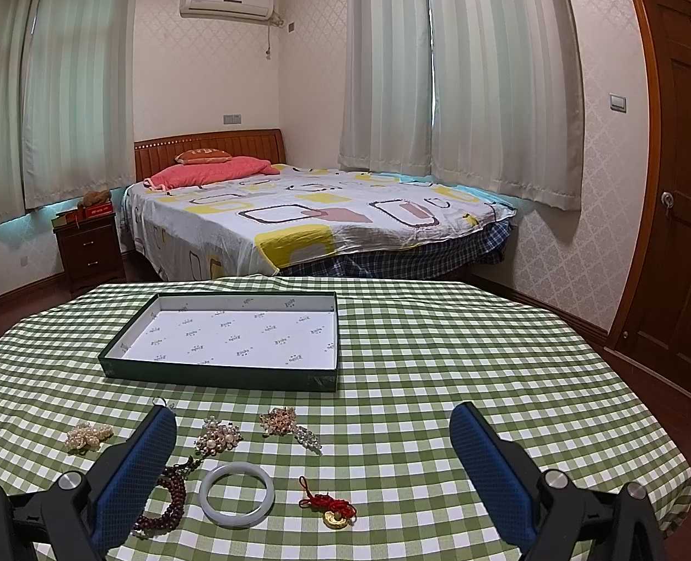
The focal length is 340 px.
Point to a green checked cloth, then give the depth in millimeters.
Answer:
(431, 379), 415 millimeters

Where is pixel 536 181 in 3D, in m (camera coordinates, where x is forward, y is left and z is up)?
(1.464, -0.971, 0.519)

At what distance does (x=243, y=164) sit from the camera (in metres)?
2.305

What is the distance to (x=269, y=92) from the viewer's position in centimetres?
277.7

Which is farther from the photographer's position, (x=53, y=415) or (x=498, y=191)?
(x=498, y=191)

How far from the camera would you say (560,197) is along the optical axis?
1355 mm

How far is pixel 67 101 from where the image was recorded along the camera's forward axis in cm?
152.9

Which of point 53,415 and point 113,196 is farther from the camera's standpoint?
point 113,196

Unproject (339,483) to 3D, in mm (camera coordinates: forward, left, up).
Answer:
(268, 2, -184)

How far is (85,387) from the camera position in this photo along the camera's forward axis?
0.345 metres

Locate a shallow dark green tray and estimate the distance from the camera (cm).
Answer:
(216, 373), 37.0 cm

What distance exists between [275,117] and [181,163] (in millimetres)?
1116

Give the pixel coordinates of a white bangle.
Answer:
(237, 495)

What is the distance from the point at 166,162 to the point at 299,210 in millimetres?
1880

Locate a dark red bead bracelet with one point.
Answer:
(167, 505)

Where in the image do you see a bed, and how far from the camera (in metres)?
(310,219), 0.940 metres

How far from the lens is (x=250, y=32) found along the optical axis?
2.411m

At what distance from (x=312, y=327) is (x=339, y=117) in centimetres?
231.4

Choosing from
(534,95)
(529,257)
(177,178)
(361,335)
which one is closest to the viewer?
(361,335)

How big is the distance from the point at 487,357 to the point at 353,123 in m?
2.112

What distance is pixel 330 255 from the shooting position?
88.0 cm

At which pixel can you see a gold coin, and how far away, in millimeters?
(333, 521), 226 millimeters

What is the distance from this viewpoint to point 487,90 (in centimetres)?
145.4
